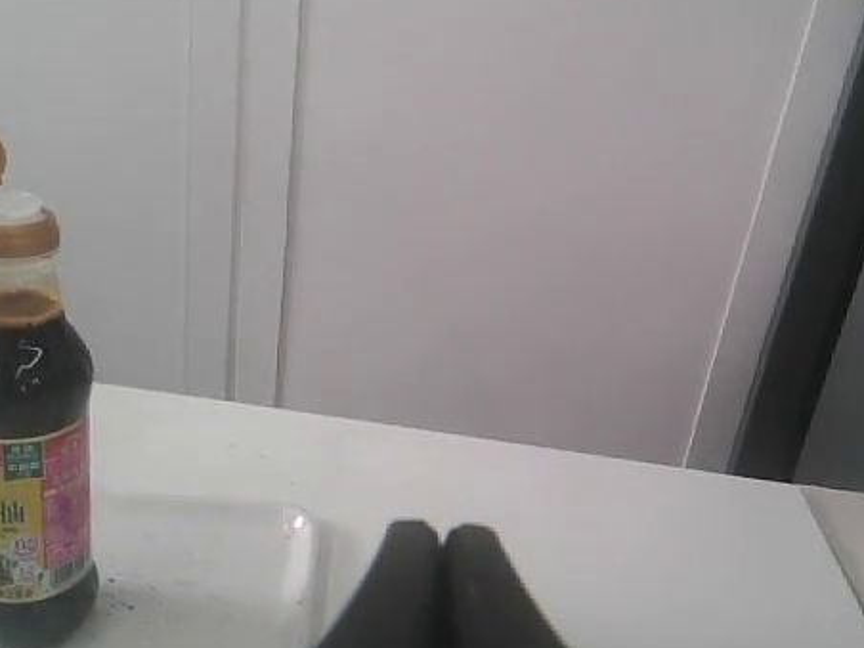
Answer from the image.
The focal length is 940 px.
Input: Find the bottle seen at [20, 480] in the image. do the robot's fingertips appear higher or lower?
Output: lower
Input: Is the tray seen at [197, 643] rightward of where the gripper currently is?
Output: no
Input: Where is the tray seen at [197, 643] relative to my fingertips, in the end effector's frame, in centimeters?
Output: left: 12.8 cm; down: 26.0 cm; forward: 32.6 cm
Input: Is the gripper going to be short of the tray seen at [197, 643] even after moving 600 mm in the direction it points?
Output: no
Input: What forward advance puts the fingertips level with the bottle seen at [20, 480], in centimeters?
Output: about 29.8 cm
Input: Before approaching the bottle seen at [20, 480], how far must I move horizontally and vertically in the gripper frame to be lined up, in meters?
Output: left: 0.195 m; down: 0.145 m
